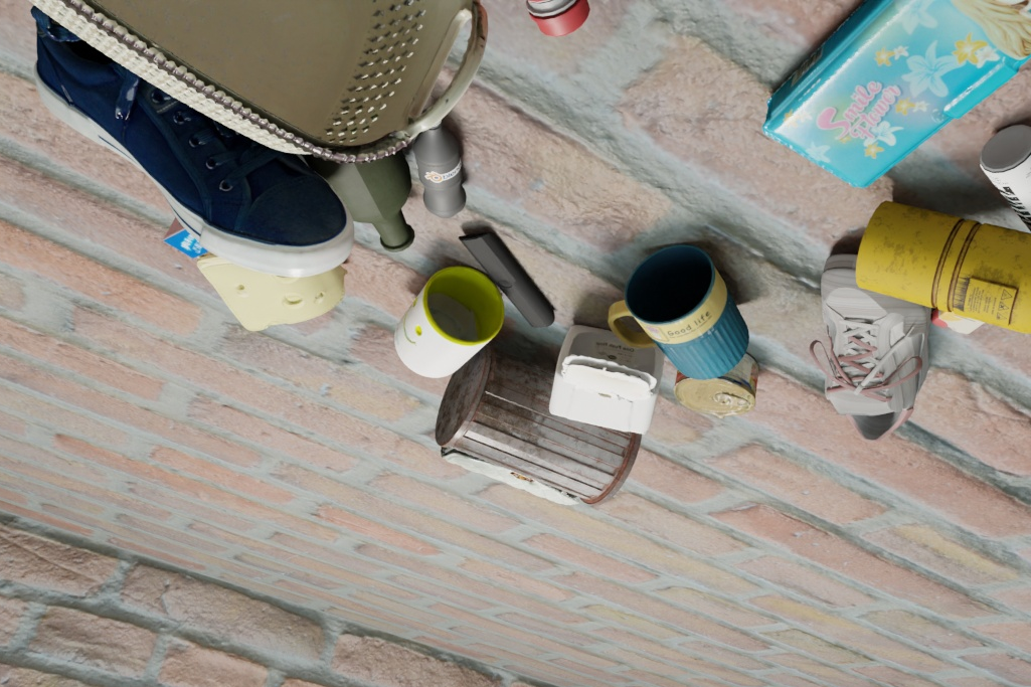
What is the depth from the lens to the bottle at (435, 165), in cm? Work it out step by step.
Opposite edges: (432, 128), (452, 216)
True span parallel to the image plane: about 7.3 cm
Span in pixels = sqrt((452 - 432)^2 + (216 - 128)^2) = 90 px
Focal length: about 920 px
Depth = focal length * true span / span in pixels = 920 * 7.3 / 90 = 74.6 cm
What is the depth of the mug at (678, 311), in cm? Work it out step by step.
Opposite edges: (629, 277), (747, 351)
True span parallel to the image plane: about 12.6 cm
Span in pixels = sqrt((747 - 629)^2 + (351 - 277)^2) = 139 px
Depth = focal length * true span / span in pixels = 920 * 12.6 / 139 = 83.4 cm
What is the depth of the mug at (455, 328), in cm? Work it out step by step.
Opposite edges: (404, 365), (490, 279)
True span parallel to the image plane: about 12.2 cm
Span in pixels = sqrt((490 - 404)^2 + (365 - 279)^2) = 122 px
Depth = focal length * true span / span in pixels = 920 * 12.2 / 122 = 92.0 cm
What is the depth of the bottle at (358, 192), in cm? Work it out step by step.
Opposite edges: (305, 161), (407, 161)
True span parallel to the image plane: about 8.1 cm
Span in pixels = 407 - 305 = 102 px
Depth = focal length * true span / span in pixels = 920 * 8.1 / 102 = 73.1 cm
